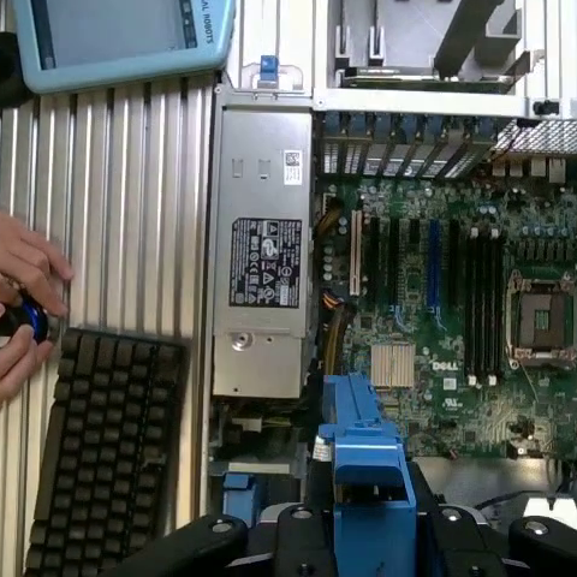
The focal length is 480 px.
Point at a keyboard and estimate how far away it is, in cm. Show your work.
Pixel: (100, 457)
Edges: (45, 450), (166, 470)
Apparent size = sqrt((166 - 45)**2 + (470 - 450)**2) = 123 px
Physical size ~ 11.8 cm
Depth = focal length * physical size / apparent size = 480 * 11.8 / 123 = 46.0 cm
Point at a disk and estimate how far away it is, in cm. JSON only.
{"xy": [364, 475], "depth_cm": 10.8}
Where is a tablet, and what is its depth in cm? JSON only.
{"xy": [124, 36], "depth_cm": 48.4}
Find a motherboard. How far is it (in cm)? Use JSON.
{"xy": [485, 313], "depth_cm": 48.8}
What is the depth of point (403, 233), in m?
0.490
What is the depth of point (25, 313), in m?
0.470
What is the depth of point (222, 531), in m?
0.091
